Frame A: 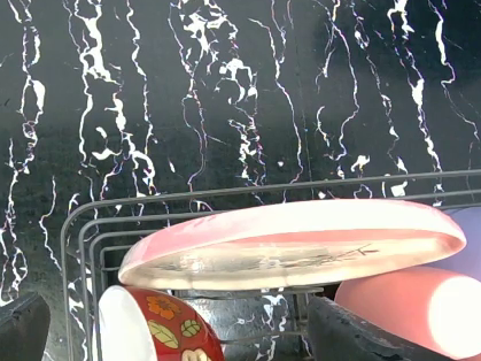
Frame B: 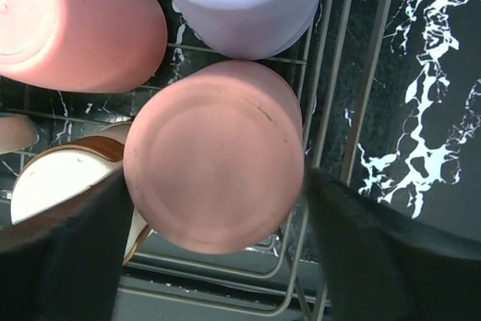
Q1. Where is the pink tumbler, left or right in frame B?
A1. left

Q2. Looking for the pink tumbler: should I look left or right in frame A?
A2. right

